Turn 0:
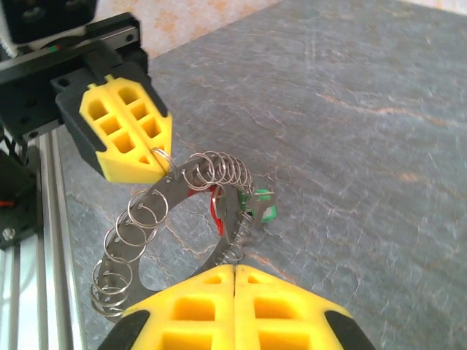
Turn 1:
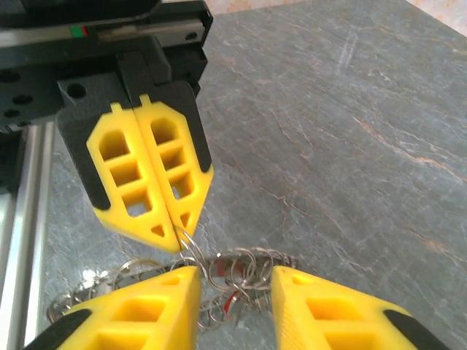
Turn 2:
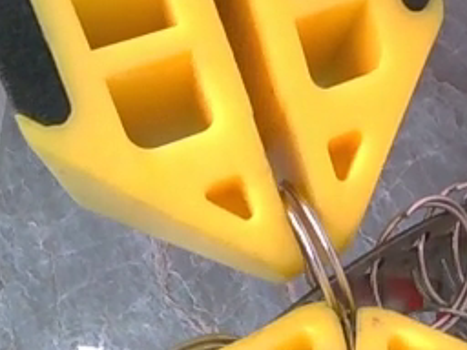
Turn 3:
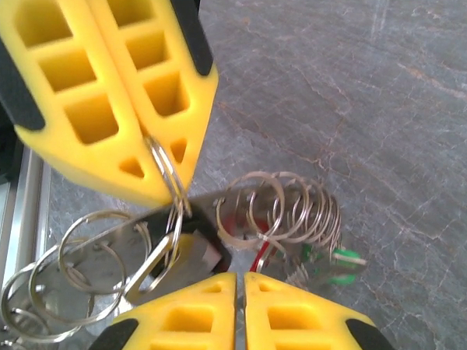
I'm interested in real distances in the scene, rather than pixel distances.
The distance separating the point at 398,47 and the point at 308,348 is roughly 386mm.
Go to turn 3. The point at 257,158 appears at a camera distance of 279mm.
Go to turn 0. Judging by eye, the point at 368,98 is 397mm from the camera.
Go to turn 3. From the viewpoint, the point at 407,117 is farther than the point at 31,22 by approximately 213mm.
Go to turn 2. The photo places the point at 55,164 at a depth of 90mm.
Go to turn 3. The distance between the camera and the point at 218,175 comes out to 274mm.
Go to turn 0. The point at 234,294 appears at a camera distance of 71mm.
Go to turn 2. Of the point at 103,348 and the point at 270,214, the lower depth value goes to the point at 270,214.
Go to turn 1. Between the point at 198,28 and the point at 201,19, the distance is 4mm.
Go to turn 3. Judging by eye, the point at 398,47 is 348mm from the camera.
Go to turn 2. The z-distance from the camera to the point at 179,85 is 93mm.
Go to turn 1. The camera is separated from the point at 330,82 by 435mm.
